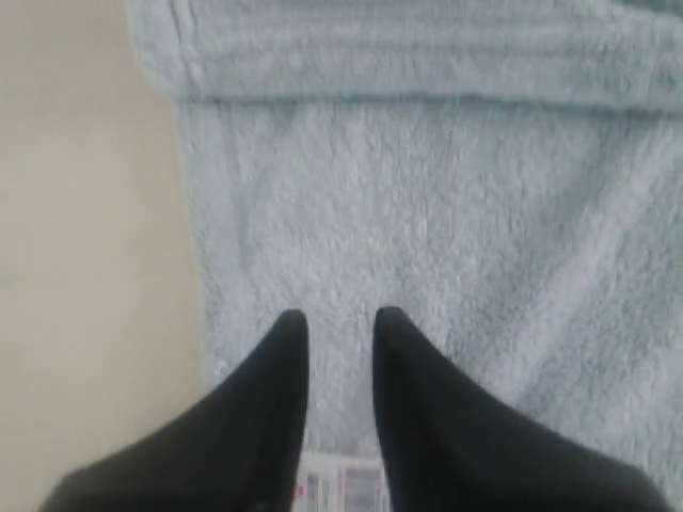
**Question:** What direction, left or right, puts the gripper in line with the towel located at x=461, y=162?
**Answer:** right

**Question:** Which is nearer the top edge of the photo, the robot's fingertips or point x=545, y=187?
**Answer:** point x=545, y=187

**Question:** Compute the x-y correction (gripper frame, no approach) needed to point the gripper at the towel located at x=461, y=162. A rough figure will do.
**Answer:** 0.04 metres right, 0.03 metres up

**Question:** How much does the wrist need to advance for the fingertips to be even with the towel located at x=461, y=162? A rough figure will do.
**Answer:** 0.09 metres

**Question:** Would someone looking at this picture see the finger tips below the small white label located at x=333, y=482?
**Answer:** no

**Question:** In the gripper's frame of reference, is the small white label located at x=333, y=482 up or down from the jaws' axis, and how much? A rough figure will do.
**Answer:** 0.09 metres down

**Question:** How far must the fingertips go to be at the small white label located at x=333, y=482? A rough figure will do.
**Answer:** 0.10 metres

